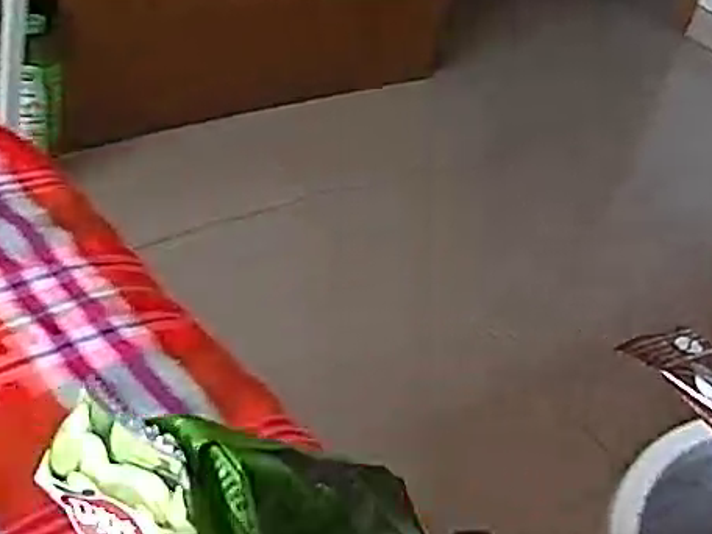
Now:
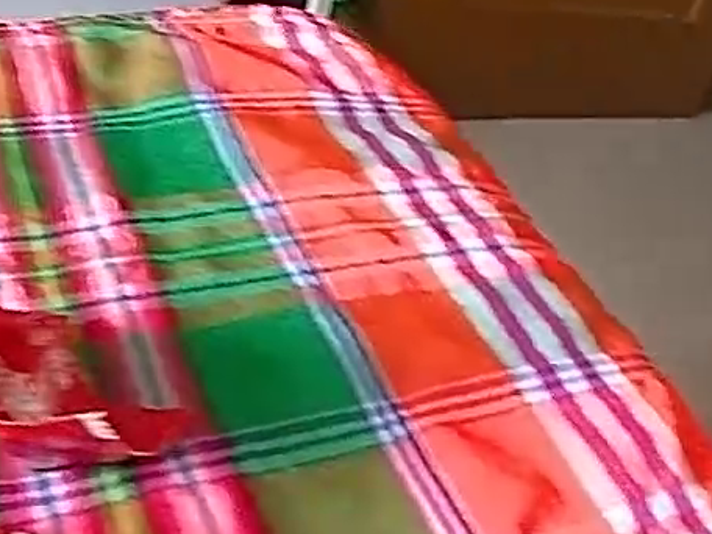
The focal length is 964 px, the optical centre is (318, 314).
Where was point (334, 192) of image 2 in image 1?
out of view
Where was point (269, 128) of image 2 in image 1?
out of view
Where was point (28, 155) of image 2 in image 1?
out of view
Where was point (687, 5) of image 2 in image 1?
out of view
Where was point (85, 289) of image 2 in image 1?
out of view
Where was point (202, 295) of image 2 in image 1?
out of view
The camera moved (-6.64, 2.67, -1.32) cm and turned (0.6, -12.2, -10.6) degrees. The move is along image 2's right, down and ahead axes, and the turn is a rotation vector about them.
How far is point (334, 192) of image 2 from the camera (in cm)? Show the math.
Same point in image 1: out of view, so can't triangulate
Depth by eye ≈ 34.7 cm
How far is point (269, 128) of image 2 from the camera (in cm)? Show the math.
Same point in image 1: out of view, so can't triangulate
Depth by eye ≈ 36.8 cm
